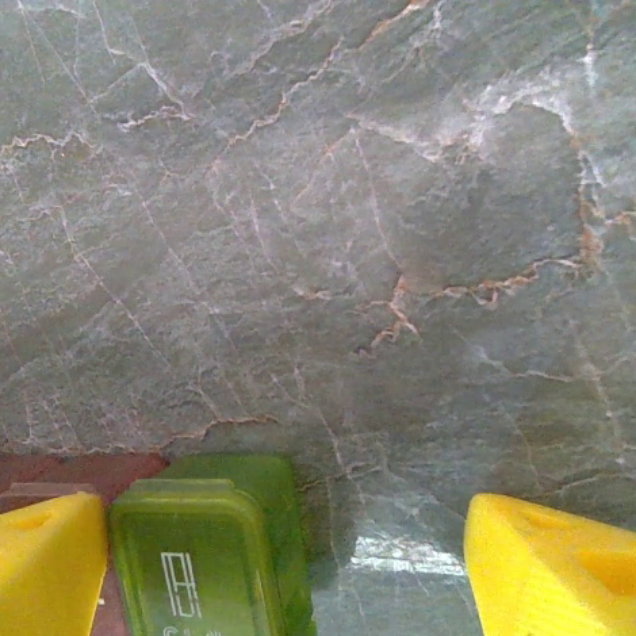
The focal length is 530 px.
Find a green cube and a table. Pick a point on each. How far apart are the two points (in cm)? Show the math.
Green cube: at (205, 555), depth ≈ 8.7 cm
Table: at (253, 203), depth ≈ 9.8 cm
Difference across the image ≈ 6.1 cm
Depth difference = 9.8 - 8.7 = 1.1 cm
Straight-line distance = √(difference across the image² + depth difference²) = √(6.1² + 1.1²) = 6.2 cm
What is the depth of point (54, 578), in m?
0.074
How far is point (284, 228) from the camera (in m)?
0.097
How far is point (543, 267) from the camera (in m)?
0.083
